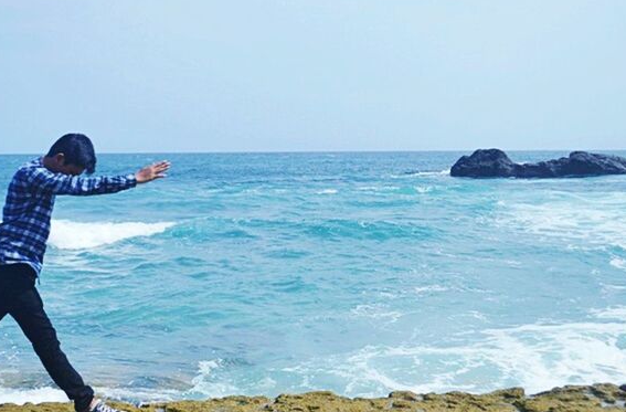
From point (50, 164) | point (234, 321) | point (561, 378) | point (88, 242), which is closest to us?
point (50, 164)

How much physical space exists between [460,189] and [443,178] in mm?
14588

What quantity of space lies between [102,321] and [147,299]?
1754 mm

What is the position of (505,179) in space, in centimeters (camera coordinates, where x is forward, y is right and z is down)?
(5585, 1562, -212)

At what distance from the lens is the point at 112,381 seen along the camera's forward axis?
26.6 ft

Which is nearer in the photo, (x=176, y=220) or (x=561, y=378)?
(x=561, y=378)

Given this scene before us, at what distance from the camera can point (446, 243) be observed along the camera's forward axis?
20297 millimetres

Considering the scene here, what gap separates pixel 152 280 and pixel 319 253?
528 cm

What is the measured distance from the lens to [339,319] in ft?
37.0

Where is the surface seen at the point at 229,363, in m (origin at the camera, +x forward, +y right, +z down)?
(9.04, -1.15, 2.17)

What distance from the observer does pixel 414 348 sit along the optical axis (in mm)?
9482

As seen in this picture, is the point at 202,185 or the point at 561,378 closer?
the point at 561,378

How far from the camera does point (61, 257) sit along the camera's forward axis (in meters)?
18.5

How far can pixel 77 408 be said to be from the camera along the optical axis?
13.6ft

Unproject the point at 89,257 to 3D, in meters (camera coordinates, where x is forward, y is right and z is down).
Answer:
(18.53, -6.35, 1.47)

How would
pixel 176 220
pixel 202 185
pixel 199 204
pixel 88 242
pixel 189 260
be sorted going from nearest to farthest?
pixel 189 260, pixel 88 242, pixel 176 220, pixel 199 204, pixel 202 185

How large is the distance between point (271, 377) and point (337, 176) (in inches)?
2235

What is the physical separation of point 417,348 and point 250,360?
7.81 feet

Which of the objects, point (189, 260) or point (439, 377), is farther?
point (189, 260)

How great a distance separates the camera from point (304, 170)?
77110 millimetres

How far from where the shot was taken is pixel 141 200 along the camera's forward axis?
3547cm

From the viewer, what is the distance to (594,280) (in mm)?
14500

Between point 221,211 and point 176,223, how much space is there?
457cm
